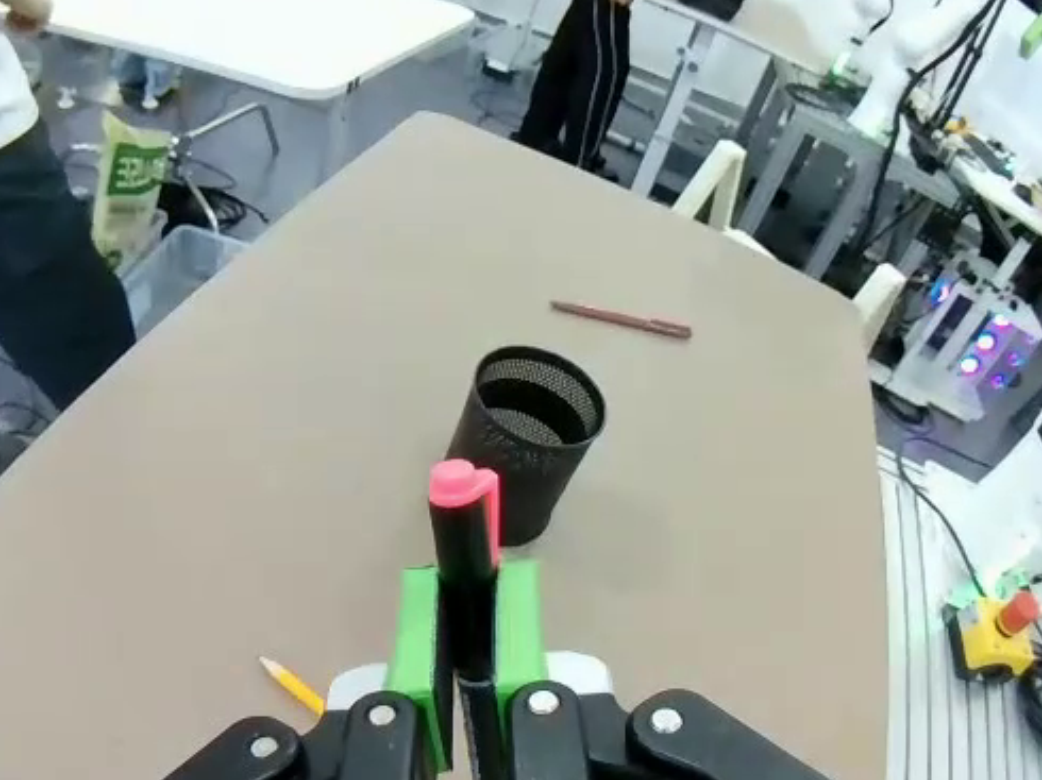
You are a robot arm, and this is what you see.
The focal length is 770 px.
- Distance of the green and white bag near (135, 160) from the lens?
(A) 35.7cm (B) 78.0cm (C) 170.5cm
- (C) 170.5cm
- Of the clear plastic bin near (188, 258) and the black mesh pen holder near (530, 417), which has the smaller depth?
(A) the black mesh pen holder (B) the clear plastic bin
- (A) the black mesh pen holder
